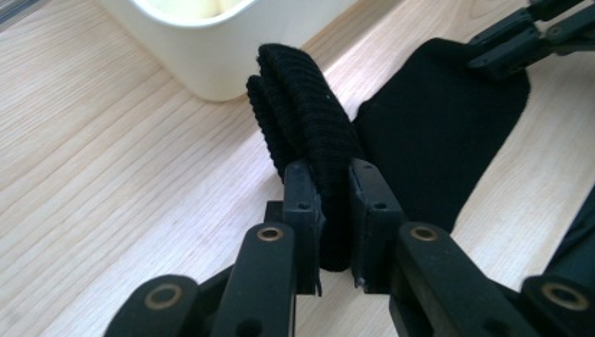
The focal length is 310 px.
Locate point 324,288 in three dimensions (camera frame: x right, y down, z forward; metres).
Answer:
(0.015, 0.066, 0.172)

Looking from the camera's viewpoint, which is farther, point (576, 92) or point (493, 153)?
point (576, 92)

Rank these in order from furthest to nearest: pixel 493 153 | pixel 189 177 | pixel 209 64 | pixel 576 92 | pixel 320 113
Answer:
pixel 576 92, pixel 493 153, pixel 189 177, pixel 209 64, pixel 320 113

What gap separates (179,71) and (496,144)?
0.670 feet

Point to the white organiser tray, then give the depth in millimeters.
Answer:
[208,59], 150 millimeters

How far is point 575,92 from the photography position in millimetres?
228

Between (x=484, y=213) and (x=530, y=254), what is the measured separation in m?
0.035

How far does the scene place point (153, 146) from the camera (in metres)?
0.188

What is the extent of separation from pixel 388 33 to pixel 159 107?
16.9 cm

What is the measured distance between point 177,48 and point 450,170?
0.171 metres

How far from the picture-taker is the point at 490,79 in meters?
0.212

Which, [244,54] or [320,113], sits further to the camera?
[244,54]

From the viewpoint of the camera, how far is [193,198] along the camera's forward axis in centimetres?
18.1

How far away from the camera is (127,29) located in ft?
0.672

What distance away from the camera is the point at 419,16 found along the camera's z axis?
0.780 feet

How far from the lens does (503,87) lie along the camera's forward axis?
21.8 cm

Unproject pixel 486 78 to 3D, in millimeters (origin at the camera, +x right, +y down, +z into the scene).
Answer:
(129, -62, 213)

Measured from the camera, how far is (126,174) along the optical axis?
18.1 cm
